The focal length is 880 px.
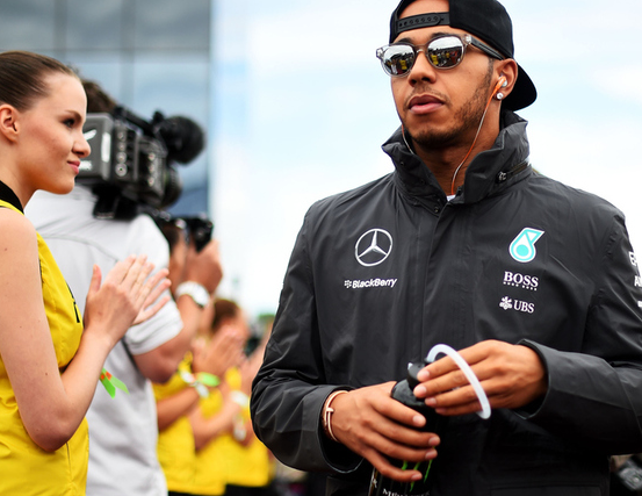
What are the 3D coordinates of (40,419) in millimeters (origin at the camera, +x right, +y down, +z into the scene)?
(-692, 423, 2148)

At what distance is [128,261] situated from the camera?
8.42ft

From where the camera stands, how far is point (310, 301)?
236 centimetres

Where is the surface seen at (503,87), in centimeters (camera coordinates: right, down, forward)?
(50, -44, 243)

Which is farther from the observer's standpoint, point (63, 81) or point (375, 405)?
point (63, 81)

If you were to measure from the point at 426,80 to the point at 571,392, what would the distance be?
88 cm

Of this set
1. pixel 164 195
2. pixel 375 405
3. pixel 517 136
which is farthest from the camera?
pixel 164 195

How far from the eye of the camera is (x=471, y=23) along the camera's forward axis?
2.31 metres

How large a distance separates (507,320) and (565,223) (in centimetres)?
29

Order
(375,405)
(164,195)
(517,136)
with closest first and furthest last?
(375,405)
(517,136)
(164,195)

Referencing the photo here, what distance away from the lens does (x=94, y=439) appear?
312 centimetres

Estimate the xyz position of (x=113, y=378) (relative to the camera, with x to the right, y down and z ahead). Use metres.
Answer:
(-0.67, 0.42, 2.83)

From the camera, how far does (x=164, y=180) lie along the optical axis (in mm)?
3844

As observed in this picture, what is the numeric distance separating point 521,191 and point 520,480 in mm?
719

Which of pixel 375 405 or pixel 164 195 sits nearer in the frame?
pixel 375 405

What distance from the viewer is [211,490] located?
527cm

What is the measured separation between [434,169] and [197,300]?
1.86m

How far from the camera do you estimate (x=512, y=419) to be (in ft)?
6.70

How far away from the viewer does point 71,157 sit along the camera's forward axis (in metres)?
2.55

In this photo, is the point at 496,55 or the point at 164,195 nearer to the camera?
the point at 496,55

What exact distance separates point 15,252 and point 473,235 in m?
1.13

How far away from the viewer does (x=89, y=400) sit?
7.48 feet

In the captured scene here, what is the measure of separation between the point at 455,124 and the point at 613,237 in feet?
1.60
